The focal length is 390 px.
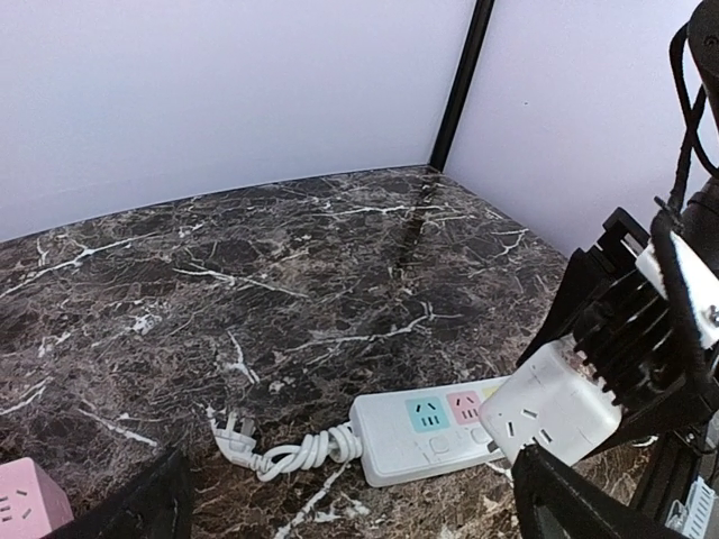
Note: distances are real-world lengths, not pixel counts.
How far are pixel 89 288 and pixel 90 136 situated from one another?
0.23 metres

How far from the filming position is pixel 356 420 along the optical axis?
305 millimetres

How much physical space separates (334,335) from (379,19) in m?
0.58

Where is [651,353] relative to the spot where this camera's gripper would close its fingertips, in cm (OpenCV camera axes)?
(7.5, -3.3, -1.6)

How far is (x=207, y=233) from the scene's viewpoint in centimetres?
51.2

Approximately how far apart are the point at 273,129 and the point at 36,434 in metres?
0.58

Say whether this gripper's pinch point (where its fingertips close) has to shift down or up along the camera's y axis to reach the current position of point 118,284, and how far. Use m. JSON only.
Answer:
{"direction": "up", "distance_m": 0.038}

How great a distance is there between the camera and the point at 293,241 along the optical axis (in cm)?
53.3

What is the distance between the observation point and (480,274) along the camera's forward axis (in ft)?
1.84

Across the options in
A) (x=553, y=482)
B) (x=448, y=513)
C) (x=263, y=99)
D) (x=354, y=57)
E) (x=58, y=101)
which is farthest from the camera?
(x=354, y=57)

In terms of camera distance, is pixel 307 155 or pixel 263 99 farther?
pixel 307 155

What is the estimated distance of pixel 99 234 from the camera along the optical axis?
1.513 ft

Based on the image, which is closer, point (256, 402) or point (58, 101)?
point (256, 402)

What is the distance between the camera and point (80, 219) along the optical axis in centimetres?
49.8

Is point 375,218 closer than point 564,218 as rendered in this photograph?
Yes

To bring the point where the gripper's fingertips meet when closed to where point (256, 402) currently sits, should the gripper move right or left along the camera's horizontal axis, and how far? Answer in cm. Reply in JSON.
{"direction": "left", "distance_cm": 8.7}

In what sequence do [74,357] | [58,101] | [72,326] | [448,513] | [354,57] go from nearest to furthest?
1. [448,513]
2. [74,357]
3. [72,326]
4. [58,101]
5. [354,57]

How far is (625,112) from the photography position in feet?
1.85

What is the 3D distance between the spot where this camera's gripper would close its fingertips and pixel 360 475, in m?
0.23

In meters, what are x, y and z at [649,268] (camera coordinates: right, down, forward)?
(0.087, -0.001, 0.089)

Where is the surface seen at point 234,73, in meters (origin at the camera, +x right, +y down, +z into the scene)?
(-0.181, -0.309, 0.531)

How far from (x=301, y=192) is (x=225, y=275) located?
0.838 feet

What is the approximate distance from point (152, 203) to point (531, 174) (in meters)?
0.76

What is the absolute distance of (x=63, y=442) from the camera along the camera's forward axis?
24.1cm

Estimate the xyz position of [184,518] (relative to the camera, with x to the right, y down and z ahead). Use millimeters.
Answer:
(-44, 66, 81)

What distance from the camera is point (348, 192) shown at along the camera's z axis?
2.263 feet

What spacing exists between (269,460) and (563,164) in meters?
0.77
